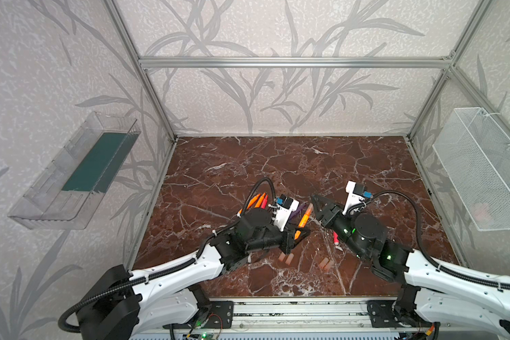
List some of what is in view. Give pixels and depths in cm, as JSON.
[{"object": "aluminium frame rail front", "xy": [250, 315], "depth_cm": 76.1}]
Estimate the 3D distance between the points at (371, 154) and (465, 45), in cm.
53.1
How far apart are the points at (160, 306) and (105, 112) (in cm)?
62.8
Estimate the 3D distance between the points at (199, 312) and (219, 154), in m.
0.673
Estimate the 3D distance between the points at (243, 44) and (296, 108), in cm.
37.1
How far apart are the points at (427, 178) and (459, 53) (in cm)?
52.2
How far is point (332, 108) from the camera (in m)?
1.175
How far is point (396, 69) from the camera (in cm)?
102.1
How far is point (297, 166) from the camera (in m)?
1.120
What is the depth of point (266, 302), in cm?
78.8
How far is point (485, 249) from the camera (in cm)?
84.8
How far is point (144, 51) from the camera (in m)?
0.944
